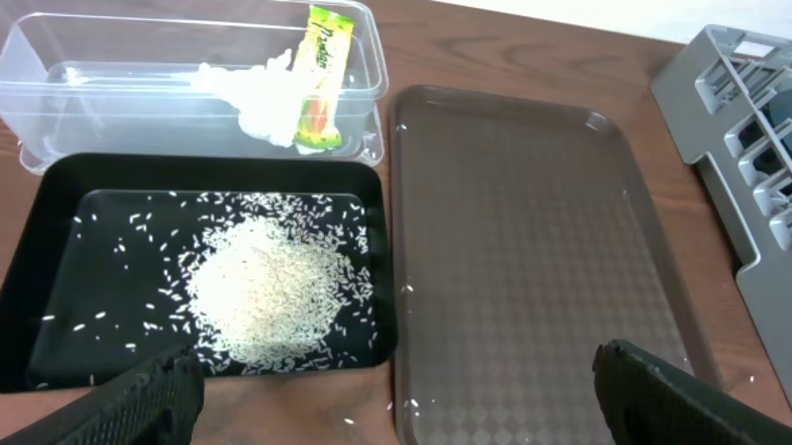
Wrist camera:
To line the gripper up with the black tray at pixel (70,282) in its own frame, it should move 254 mm to the left and 127 mm down.
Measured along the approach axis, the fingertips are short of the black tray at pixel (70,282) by 208 mm.
